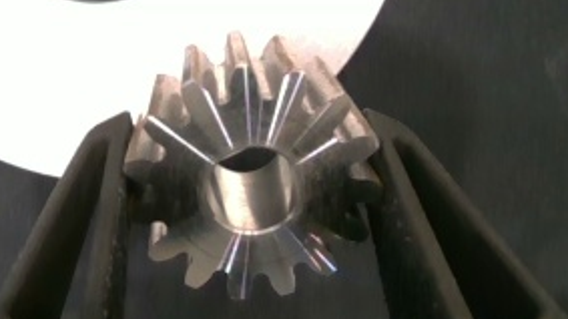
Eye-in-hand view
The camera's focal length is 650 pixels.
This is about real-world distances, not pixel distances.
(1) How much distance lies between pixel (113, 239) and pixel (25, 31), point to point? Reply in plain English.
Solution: The straight-line distance between pixel (113, 239) and pixel (25, 31) is 3.1 inches.
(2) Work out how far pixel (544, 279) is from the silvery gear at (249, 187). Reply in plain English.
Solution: The actual distance between pixel (544, 279) and the silvery gear at (249, 187) is close to 4.0 inches.
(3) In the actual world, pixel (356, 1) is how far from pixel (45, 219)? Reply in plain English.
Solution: Pixel (45, 219) lies at a distance from pixel (356, 1) of about 3.4 inches.
